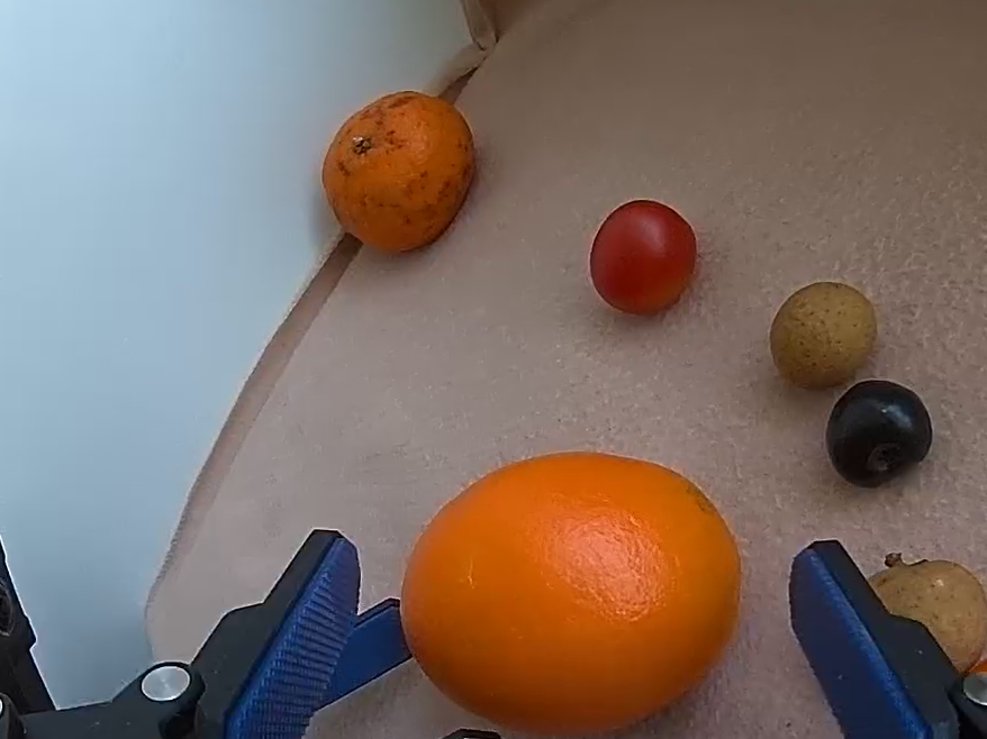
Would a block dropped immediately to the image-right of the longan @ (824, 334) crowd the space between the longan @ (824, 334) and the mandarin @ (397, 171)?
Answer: no
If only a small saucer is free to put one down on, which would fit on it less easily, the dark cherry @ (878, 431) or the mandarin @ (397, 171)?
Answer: the mandarin
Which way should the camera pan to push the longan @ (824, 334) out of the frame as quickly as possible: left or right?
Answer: left
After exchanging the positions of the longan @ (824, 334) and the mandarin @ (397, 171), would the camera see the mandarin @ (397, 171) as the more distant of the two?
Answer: no
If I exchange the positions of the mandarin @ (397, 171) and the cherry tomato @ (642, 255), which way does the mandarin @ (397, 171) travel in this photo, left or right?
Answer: right
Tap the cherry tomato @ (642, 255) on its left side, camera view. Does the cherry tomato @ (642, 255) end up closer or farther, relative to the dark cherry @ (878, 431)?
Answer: closer
